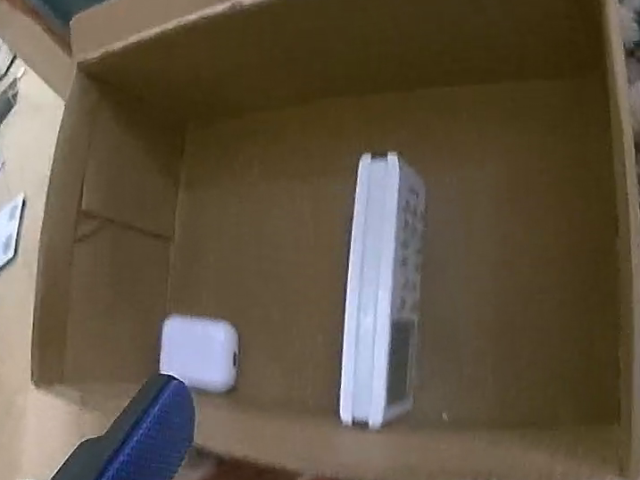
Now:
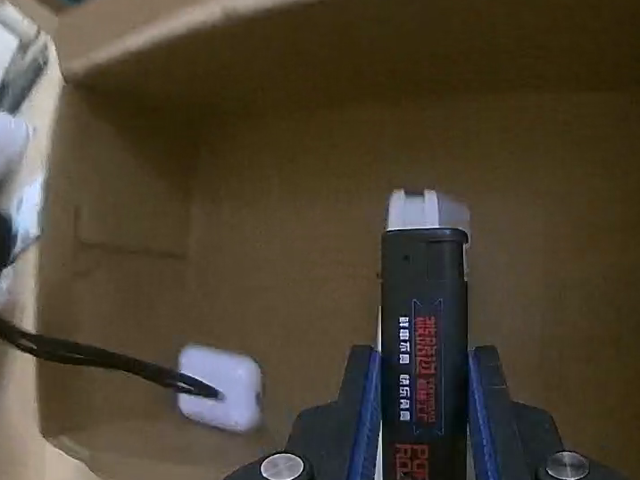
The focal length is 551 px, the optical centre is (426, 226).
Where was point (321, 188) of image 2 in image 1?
[296, 171]
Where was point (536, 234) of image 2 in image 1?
[481, 197]
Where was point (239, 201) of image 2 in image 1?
[222, 186]
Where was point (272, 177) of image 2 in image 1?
[253, 164]
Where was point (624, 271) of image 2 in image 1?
[556, 224]
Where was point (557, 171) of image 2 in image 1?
[497, 146]
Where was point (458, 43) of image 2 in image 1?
[415, 35]
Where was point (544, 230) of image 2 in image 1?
[487, 194]
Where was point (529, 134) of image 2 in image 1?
[474, 117]
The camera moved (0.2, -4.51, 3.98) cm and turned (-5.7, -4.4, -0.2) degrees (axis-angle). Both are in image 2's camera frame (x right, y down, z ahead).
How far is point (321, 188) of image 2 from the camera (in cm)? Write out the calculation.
Match in image 1: (296, 171)
Lens distortion: small
Without the rotation = (296, 171) rotated by (5.7, 4.4, 0.2) degrees = (339, 116)
Parallax in y = 116 - 188 = -72 px
Pixels from centre = 116 - 226 = -110 px
Depth = (focal length * move down - pixels from centre * move ahead) / parallax = (551 * (-4.51) - (-110) * 3.98) / (-72) = (-2485.01 - (-437.8)) / (-72) = -2047.21 / (-72) = 28.4 cm
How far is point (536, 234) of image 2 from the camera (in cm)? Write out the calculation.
Match in image 1: (481, 197)
Lens distortion: small
Without the rotation = (481, 197) rotated by (5.7, 4.4, 0.2) degrees = (525, 141)
Parallax in y = 141 - 234 = -93 px
Pixels from centre = 141 - 226 = -85 px
Depth = (focal length * move down - pixels from centre * move ahead) / parallax = (551 * (-4.51) - (-85) * 3.98) / (-93) = (-2485.01 - (-338.3)) / (-93) = -2146.71 / (-93) = 23.1 cm
